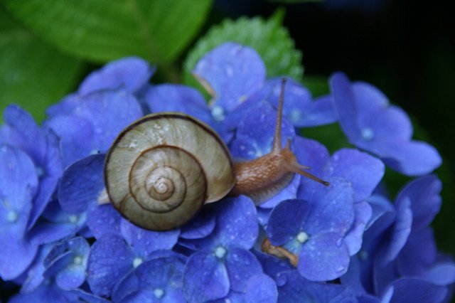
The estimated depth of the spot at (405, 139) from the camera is 31.9 cm.
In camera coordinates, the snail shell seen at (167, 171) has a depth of 27.7 cm.
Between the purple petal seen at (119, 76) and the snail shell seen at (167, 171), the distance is 4.8 cm.
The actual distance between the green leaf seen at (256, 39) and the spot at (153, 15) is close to 3.5 cm.
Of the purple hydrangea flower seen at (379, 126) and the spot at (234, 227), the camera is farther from the purple hydrangea flower seen at (379, 126).
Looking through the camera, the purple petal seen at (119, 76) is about 31.3 cm away.
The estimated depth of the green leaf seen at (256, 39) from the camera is 33.4 cm.
